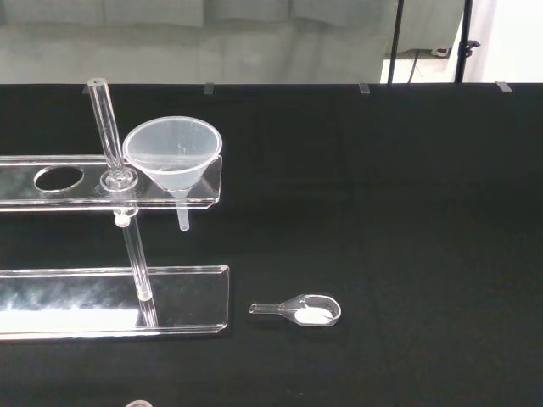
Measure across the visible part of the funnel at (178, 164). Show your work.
Real span ≈ 7.6 cm
Endpoints: (155, 183), (219, 133)
Apparent span = √((219 - 155)² + (183 - 133)²) = 81 px
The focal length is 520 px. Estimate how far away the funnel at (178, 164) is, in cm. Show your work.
Depth = focal length × real span / apparent span = 520 × 7.6 / 81 = 48.8 cm
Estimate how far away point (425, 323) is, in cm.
60.8
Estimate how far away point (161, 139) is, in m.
0.51
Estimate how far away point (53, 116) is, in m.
0.94
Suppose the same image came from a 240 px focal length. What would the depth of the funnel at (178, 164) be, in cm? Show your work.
Depth = focal length × real span / apparent span = 240 × 7.6 / 81 = 22.5 cm
